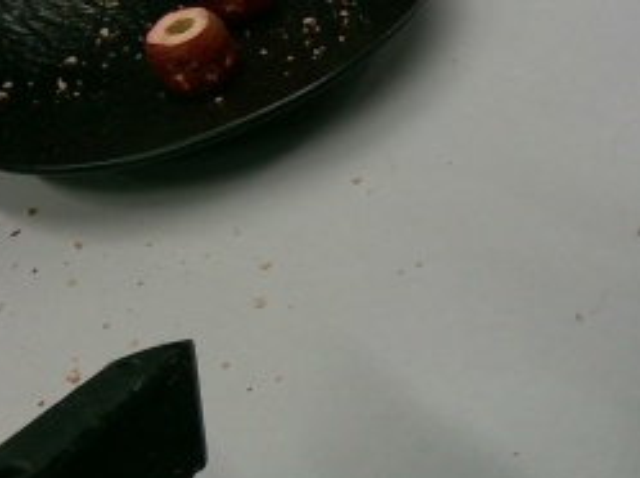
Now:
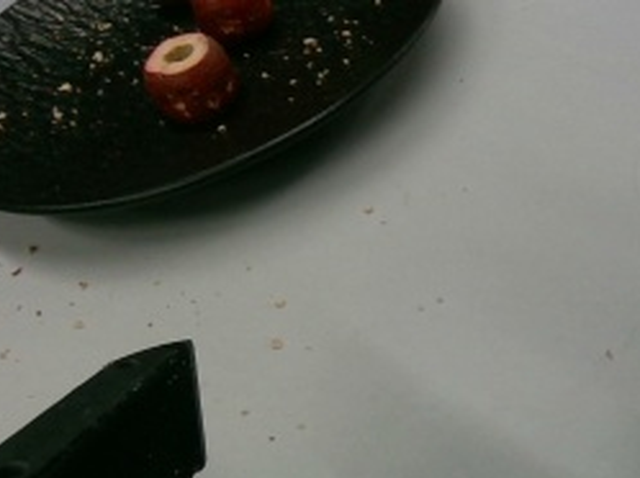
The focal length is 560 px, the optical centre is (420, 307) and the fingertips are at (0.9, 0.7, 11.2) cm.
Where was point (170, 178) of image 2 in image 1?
[165, 142]
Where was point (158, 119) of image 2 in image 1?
[158, 91]
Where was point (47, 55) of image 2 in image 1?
[54, 29]
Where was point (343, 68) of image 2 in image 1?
[338, 44]
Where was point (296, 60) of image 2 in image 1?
[295, 38]
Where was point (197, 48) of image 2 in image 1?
[197, 22]
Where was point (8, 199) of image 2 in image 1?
[8, 159]
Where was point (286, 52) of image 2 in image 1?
[285, 31]
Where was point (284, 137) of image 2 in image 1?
[278, 104]
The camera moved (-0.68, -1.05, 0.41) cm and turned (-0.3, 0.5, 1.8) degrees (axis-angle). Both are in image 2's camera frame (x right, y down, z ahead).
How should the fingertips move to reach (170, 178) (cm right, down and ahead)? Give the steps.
Same point in image 1: (165, 142)
Lens distortion: small
Corrected for the turn = (165, 142) rotated by (0.3, -0.5, -1.8) degrees = (154, 146)
Parallax in y = 146 - 178 = -32 px
Pixels from centre = 146 - 307 = -161 px
Depth = (focal length * move down - pixels from centre * move ahead) / parallax = (560 * (-1.05) - (-161) * 0.41) / (-32) = (-588 - (-66.01)) / (-32) = -521.99 / (-32) = 16.3 cm
Right of the camera = (x - centre x) * depth / focal length = (170 - 420) * 16.3 / 560 = -7.3 cm
Down from the camera = (y - centre y) * depth / focal length = (178 - 307) * 16.3 / 560 = -3.8 cm
Offset = (right, down, depth) - fingertips = (-7.3, -3.8, 16.3) - (0.9, 0.7, 11.2) = (-8.2, -4.5, 5.1) cm
Would the fingertips close on that exact spot? no
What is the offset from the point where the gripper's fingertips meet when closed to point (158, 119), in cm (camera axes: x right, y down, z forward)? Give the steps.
Same point in image 1: (158, 91)
Lens distortion: small
Corrected for the turn = (158, 91) rotated by (0.3, -0.5, -1.8) degrees = (145, 95)
Parallax in y = 95 - 119 = -24 px
Pixels from centre = 95 - 307 = -212 px
Depth = (focal length * move down - pixels from centre * move ahead) / parallax = (560 * (-1.05) - (-212) * 0.41) / (-24) = (-588 - (-86.92)) / (-24) = -501.08 / (-24) = 20.9 cm
Right of the camera = (x - centre x) * depth / focal length = (158 - 420) * 20.9 / 560 = -9.8 cm
Down from the camera = (y - centre y) * depth / focal length = (119 - 307) * 20.9 / 560 = -7.0 cm
Offset = (right, down, depth) - fingertips = (-9.8, -7.0, 20.9) - (0.9, 0.7, 11.2) = (-10.7, -7.7, 9.7) cm
Would the fingertips close on that exact spot? no
